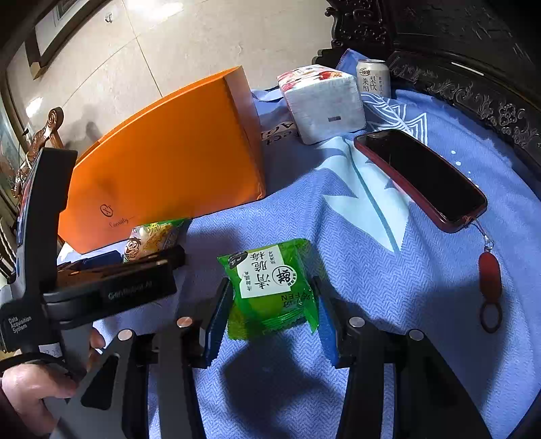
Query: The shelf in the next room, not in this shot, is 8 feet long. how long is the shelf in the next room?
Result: It's 8 feet long.
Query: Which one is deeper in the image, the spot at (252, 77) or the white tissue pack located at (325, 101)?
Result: the spot at (252, 77)
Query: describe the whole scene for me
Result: A black gripper is reaching toward a small green packet on a blue patterned cloth. Around it are an orange box, another small packet, a white pack, a can and a phone with a strap. Dark carved wood and a tiled wall are in the background.
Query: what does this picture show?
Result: It shows a gripper's jaws on either side of a shiny green packet on a blue cloth, with a phone, a can and an orange box nearby.
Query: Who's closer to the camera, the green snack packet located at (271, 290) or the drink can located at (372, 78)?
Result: the green snack packet
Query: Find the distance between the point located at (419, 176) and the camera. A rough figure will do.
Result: 6in
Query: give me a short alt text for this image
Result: Black gripper reaching for a green packet on a blue cloth.
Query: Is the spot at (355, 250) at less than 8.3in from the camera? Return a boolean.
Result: true
